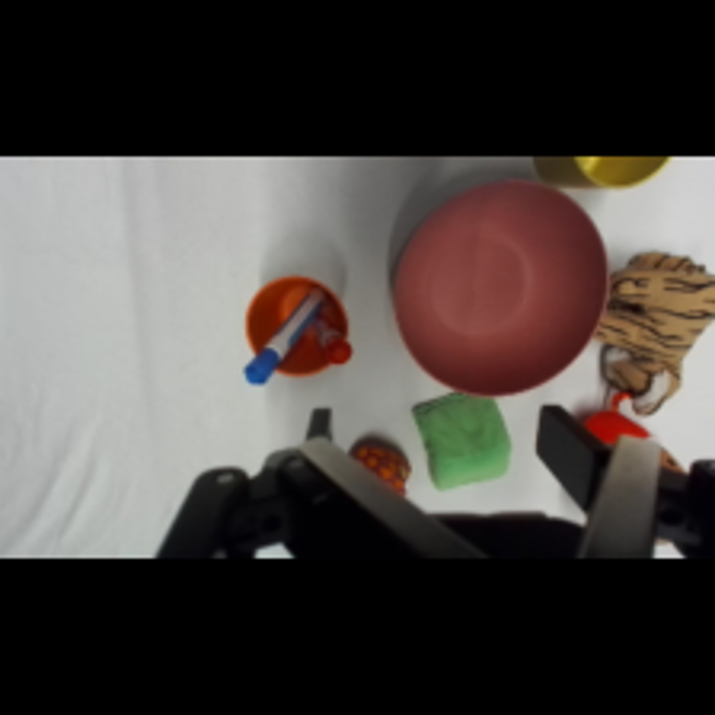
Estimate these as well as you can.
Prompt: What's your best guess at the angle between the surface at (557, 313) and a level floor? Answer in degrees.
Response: 62

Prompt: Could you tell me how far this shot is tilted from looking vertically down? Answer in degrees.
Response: 15

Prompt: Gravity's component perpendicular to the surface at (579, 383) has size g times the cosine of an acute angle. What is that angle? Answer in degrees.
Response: 0

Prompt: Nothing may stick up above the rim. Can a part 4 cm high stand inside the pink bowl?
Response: yes

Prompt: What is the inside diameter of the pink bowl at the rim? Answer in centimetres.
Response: 16

